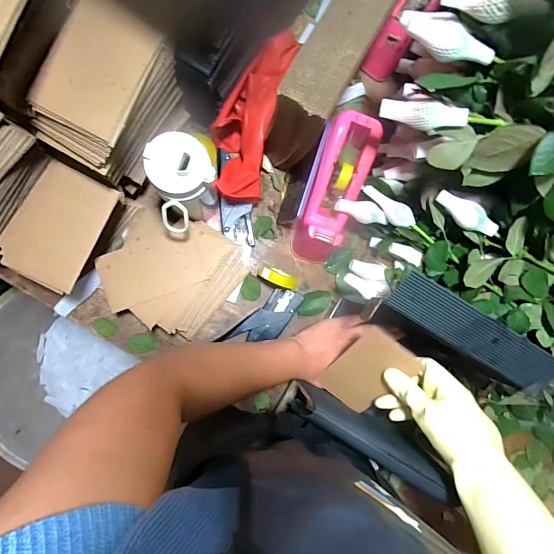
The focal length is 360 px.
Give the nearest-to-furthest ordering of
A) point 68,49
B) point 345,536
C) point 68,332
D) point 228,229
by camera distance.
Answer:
point 345,536
point 68,49
point 228,229
point 68,332

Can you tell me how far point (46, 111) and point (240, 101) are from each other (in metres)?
0.280

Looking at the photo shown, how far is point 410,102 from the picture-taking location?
15.26 inches

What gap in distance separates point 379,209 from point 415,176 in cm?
7.1

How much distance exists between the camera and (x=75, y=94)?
34.3 centimetres

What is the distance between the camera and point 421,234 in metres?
0.500

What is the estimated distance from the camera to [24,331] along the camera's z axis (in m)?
1.081

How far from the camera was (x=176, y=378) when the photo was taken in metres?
0.336

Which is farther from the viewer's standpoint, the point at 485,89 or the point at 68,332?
the point at 68,332

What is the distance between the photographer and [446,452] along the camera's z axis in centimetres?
39.7

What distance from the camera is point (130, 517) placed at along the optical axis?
0.190 metres

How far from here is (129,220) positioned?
0.552m

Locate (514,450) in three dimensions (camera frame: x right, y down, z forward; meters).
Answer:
(0.399, 0.290, 0.612)

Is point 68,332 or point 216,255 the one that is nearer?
point 216,255

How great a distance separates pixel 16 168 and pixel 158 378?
278 mm

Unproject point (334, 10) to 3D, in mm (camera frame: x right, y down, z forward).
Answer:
(60, -281, 385)

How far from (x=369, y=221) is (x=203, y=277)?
248 mm

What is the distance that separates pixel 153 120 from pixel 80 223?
0.506 ft

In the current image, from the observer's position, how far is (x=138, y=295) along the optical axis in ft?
1.654

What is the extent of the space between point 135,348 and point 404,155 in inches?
19.23

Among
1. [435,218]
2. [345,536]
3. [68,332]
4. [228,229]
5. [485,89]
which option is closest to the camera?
[345,536]

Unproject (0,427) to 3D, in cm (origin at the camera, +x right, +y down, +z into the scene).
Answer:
(-79.1, 42.9, 104.1)
